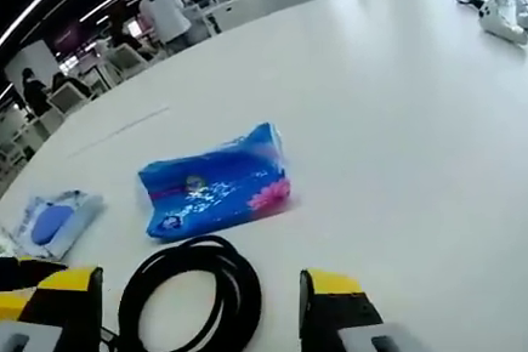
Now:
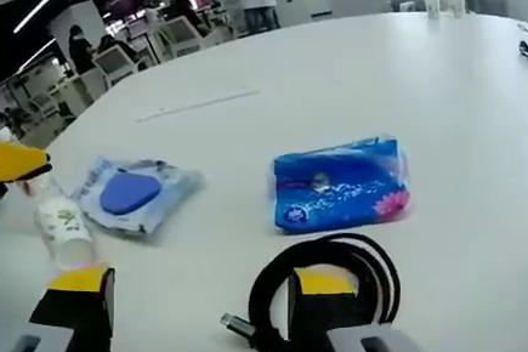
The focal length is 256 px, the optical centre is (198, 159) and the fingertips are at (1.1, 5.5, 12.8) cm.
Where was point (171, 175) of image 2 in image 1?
[81, 202]
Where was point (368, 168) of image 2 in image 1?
[243, 160]
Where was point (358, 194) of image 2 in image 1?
[234, 191]
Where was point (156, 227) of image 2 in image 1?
[66, 251]
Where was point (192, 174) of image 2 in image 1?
[94, 198]
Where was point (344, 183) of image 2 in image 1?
[219, 182]
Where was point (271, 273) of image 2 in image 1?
[139, 284]
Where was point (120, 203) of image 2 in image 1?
[43, 234]
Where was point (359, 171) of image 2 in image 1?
[234, 166]
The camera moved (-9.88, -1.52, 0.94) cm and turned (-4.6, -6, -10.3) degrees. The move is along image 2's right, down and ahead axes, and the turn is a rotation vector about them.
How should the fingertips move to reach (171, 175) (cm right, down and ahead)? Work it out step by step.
Match in image 1: (81, 202)
Lens distortion: too large to triangulate
Estimated depth ≈ 34.2 cm
Right of the camera = (x − centre x) × depth ÷ focal length = (171 − 198) × 34.2 ÷ 256 = -3.6 cm
Down from the camera = (y − centre y) × depth ÷ focal length = (175 − 159) × 34.2 ÷ 256 = 2.1 cm
Offset = (right, down, depth) − fingertips = (-3.6, 2.1, 34.2) − (1.1, 5.5, 12.8) = (-4.7, -3.4, 21.4) cm
Between the fingers? no
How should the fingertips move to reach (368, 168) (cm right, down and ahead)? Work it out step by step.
Match in image 1: (243, 160)
Lens distortion: too large to triangulate
Estimated depth ≈ 20.5 cm
Right of the camera ≈ 16.2 cm
Down from the camera ≈ 0.8 cm
Offset = (right, down, depth) − fingertips = (16.2, 0.8, 20.5) − (1.1, 5.5, 12.8) = (15.1, -4.7, 7.7) cm
Between the fingers? no
